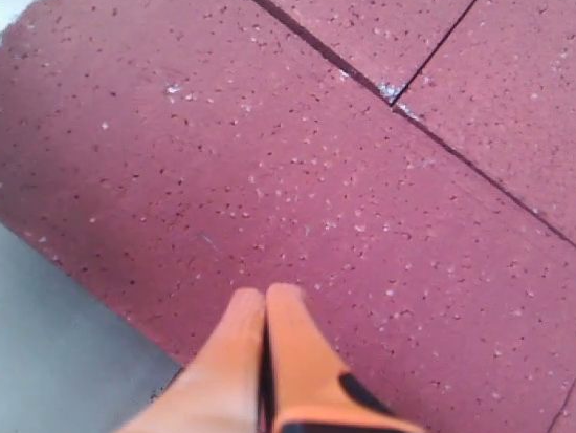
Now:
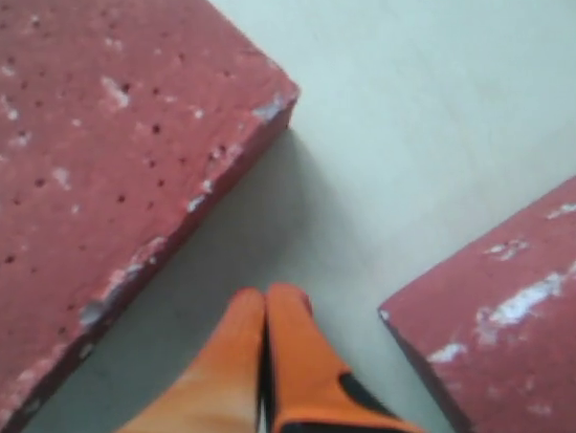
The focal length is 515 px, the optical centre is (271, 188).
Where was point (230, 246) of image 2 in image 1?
out of view
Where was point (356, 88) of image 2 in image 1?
out of view
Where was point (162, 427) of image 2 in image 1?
on the gripper
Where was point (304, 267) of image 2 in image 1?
out of view
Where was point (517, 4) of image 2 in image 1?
out of view
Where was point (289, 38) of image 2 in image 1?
out of view
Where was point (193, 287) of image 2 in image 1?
out of view
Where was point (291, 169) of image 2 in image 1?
out of view
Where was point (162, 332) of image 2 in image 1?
out of view
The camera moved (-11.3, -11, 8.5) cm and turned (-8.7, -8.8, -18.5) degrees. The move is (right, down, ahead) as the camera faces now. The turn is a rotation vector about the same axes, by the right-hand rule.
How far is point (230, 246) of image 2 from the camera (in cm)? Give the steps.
Match in image 1: out of view, so can't triangulate
Depth by eye ≈ 14.6 cm
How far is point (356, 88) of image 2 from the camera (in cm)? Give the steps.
Match in image 1: out of view, so can't triangulate
Depth by eye ≈ 14.7 cm
